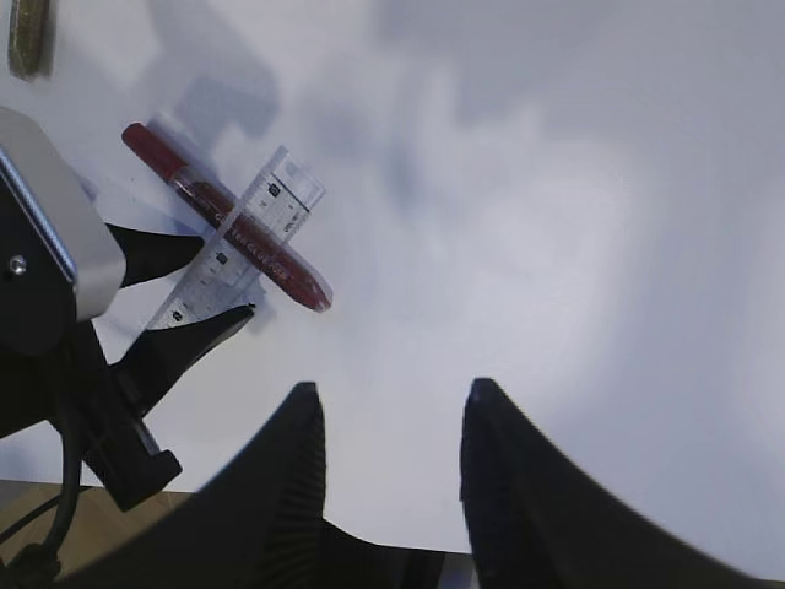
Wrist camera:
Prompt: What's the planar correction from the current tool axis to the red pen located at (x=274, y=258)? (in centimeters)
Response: 5.2 cm to the left / 4.0 cm down

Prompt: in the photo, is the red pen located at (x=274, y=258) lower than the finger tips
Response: no

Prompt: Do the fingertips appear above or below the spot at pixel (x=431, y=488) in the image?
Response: above

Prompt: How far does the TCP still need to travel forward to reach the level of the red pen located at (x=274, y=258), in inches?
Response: 6.6 in

